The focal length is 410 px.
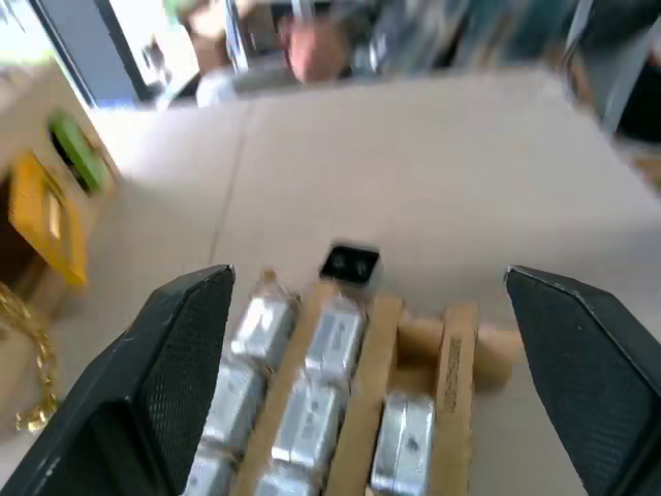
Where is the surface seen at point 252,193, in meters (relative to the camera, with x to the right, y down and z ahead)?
(-0.074, -0.051, 0.360)

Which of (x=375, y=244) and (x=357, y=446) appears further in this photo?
(x=375, y=244)

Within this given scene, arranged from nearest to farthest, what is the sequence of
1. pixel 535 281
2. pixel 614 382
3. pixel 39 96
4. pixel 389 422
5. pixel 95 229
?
pixel 614 382 < pixel 535 281 < pixel 389 422 < pixel 39 96 < pixel 95 229

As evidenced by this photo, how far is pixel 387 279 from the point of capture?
0.912ft

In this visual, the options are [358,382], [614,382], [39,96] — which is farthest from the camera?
[39,96]

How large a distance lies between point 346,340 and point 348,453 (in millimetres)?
52

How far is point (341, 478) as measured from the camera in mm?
174

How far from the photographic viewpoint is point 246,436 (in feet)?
0.650

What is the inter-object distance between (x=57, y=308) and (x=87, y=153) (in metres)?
0.126

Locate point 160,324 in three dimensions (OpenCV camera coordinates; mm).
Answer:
(-29, 12, 67)

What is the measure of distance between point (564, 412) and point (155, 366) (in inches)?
2.87

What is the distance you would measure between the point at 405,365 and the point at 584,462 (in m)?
0.167

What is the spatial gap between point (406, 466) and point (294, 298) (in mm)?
109

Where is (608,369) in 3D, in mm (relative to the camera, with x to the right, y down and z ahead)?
(44, 19, 65)

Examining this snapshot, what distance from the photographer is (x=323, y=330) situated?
8.32 inches

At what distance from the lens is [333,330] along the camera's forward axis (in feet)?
0.705

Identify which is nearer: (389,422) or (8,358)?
(389,422)

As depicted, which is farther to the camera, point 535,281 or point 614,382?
point 535,281

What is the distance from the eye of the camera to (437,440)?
186 mm

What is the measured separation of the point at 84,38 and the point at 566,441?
1078 mm

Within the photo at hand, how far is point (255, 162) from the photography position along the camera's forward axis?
39.1 cm

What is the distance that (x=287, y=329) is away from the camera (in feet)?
0.755

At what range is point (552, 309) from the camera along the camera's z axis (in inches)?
3.22
